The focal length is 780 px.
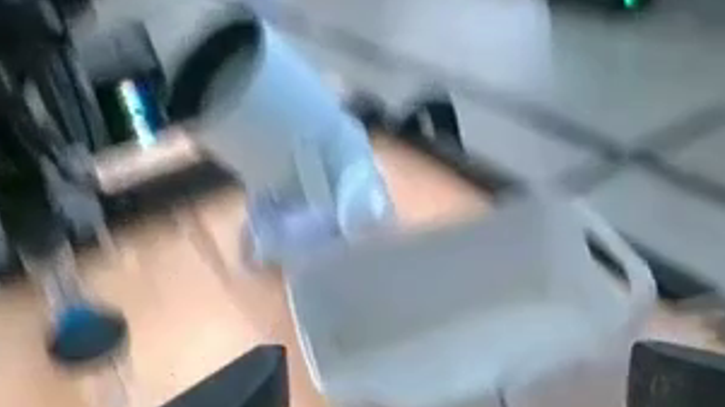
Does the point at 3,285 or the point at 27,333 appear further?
the point at 3,285

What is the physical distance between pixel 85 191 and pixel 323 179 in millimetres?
276

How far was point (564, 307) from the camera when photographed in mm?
539

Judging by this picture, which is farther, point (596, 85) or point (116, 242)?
point (596, 85)

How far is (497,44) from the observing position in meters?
3.553

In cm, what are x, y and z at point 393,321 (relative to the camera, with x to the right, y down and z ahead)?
(2.2, 8.1, 53.7)

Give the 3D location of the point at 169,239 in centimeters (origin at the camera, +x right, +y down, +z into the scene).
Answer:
(-18.0, 3.5, 74.5)

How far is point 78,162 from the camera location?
31.36 inches

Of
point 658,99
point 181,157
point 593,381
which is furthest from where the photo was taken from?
point 658,99

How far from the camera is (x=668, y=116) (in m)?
2.601

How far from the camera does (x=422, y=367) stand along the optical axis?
20.30 inches

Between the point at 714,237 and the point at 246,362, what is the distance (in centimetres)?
208.0

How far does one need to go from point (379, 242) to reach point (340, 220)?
12.6 centimetres

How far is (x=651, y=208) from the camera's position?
84.50 inches

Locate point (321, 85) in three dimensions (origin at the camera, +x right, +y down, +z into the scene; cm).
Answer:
(-3.2, -9.3, 63.5)

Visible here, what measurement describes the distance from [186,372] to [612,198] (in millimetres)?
1862

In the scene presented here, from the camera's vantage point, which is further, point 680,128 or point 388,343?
point 680,128

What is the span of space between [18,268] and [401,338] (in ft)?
1.318

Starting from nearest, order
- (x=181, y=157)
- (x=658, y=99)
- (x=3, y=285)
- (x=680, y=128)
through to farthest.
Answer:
(x=3, y=285), (x=181, y=157), (x=680, y=128), (x=658, y=99)

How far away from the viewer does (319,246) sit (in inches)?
25.43

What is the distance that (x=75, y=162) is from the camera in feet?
2.526

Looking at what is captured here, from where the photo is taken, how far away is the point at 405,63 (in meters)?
3.530

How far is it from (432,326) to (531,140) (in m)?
2.185
